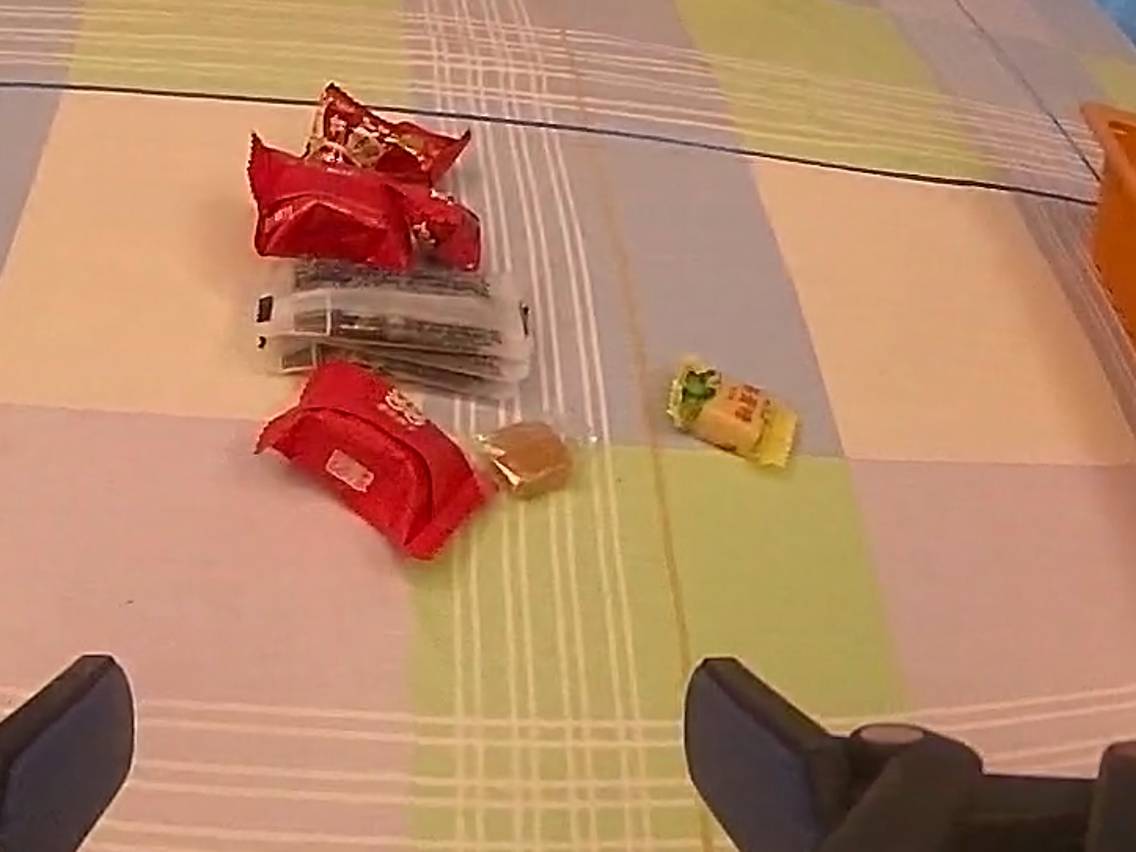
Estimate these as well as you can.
Quick check: width of the red packet at 351,429?
A) 0.055 m
B) 0.023 m
C) 0.015 m
D) 0.035 m
D)

The red packet at 351,429: how long?
A) 0.060 m
B) 0.118 m
A)

